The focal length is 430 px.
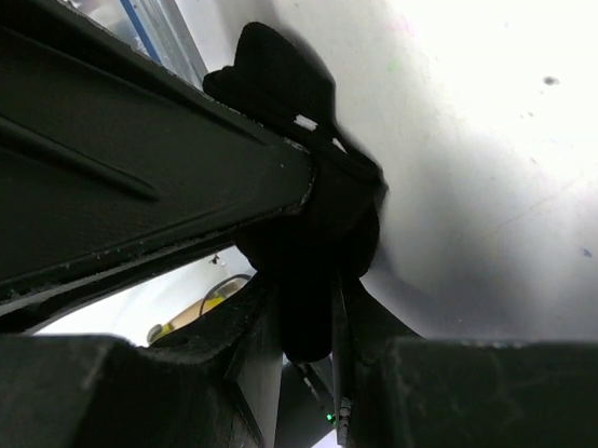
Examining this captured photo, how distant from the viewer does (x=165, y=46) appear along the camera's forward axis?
0.687ft

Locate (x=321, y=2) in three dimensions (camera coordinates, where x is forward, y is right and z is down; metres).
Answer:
(0.079, 0.004, -0.042)

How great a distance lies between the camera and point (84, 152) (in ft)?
0.260

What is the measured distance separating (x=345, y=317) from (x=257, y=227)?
3.9 centimetres

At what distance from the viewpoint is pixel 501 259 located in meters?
0.073

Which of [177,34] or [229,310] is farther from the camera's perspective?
[177,34]

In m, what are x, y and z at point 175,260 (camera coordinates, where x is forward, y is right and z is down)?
(0.128, -0.036, 0.011)

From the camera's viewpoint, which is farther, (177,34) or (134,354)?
(177,34)

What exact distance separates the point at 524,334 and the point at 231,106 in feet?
0.274

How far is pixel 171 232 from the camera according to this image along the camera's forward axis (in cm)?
8.3

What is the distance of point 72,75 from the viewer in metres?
0.081

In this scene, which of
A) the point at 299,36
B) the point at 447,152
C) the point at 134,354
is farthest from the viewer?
the point at 299,36

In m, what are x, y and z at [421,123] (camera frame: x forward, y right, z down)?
(0.072, 0.021, -0.017)

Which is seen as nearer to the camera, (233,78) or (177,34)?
(233,78)

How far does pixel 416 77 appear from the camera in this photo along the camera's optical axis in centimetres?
6.7

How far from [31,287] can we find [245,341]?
0.036 metres

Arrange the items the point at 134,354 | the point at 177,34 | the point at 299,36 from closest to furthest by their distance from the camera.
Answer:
the point at 134,354
the point at 299,36
the point at 177,34

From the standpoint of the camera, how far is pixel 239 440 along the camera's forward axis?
0.247 ft

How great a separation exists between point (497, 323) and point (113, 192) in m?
0.080

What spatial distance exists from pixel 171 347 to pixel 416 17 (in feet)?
0.213

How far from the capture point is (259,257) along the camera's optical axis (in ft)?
0.403

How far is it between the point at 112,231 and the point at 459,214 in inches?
2.51

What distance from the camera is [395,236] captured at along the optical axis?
0.106m
